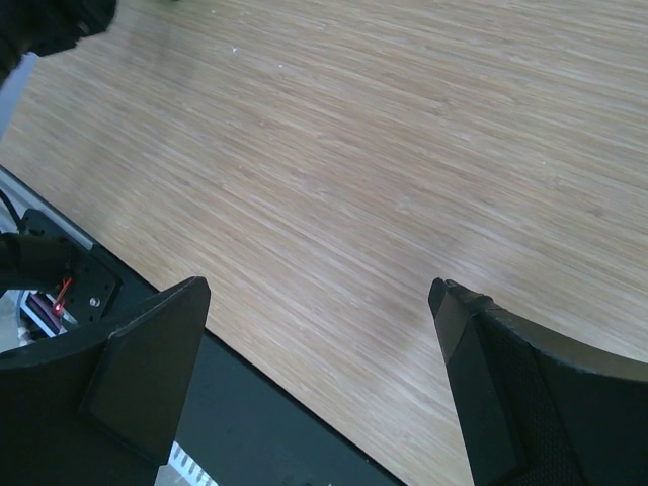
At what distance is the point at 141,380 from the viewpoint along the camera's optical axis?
98 mm

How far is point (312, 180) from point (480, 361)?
28.0cm

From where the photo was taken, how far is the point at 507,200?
0.30m

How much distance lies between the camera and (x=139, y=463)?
0.10m

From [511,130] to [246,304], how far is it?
0.27 metres

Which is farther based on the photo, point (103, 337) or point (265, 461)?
point (265, 461)

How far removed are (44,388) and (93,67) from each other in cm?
57.6

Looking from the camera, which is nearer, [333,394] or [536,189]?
[536,189]

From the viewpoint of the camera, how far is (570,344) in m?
0.09

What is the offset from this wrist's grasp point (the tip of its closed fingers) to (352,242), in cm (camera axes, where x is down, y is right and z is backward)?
(-1.8, 2.6, -19.5)

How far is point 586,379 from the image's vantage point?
0.210 ft

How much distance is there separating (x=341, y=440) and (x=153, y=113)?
40.3cm

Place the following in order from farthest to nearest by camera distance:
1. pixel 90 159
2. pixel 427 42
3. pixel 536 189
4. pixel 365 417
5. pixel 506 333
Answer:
pixel 90 159 → pixel 427 42 → pixel 365 417 → pixel 536 189 → pixel 506 333

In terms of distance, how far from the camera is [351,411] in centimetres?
32.5

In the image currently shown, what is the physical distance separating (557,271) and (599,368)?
24.0 cm

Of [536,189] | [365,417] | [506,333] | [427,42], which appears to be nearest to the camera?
[506,333]

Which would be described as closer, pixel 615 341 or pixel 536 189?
pixel 615 341

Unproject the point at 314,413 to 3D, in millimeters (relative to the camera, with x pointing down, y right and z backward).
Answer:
(147, -10, -339)

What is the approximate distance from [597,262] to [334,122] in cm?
23.9

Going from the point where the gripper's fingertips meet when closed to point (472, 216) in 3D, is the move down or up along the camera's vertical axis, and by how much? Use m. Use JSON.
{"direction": "up", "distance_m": 0.039}

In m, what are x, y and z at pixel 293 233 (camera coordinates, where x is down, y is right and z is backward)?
(-0.008, -0.030, -0.368)

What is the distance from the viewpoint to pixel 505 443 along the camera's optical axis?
9.2 cm

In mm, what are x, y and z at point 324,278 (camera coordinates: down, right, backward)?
(32, -1, -350)

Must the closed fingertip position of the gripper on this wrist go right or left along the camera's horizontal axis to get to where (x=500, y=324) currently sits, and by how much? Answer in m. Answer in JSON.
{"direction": "right", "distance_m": 0.047}

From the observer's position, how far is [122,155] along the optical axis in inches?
18.54

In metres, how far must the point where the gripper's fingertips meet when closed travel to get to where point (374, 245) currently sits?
0.19

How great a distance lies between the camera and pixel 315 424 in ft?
1.10
